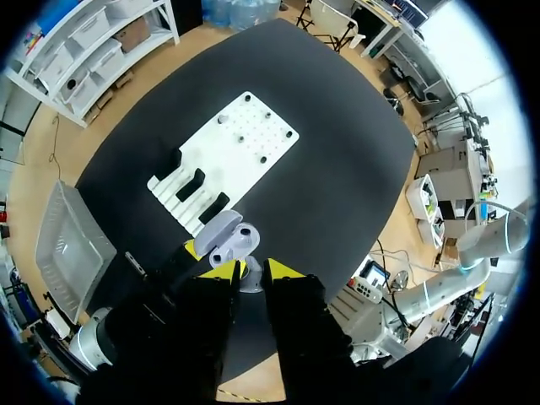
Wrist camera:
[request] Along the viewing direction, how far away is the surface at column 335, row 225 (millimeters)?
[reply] around 367 mm
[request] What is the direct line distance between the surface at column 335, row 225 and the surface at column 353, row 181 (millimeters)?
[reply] around 113 mm
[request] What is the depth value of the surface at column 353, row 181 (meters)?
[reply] around 0.380 m
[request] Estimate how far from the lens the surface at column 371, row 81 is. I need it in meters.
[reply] around 1.318 m
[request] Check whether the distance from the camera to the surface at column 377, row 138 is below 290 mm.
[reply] no
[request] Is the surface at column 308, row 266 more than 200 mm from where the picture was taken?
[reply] yes
